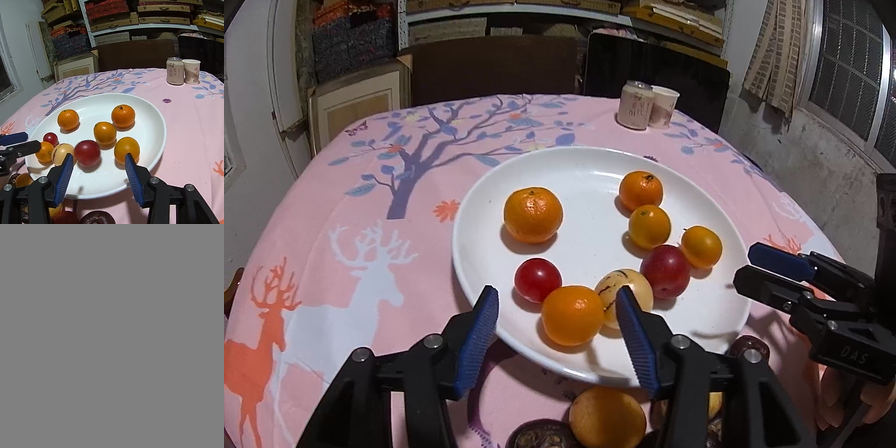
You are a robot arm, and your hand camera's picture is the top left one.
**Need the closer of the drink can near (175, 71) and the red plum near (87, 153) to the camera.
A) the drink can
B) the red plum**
B

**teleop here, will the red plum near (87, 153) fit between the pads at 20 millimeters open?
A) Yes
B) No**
B

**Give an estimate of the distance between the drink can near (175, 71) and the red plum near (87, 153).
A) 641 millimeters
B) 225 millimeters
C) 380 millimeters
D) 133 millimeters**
C

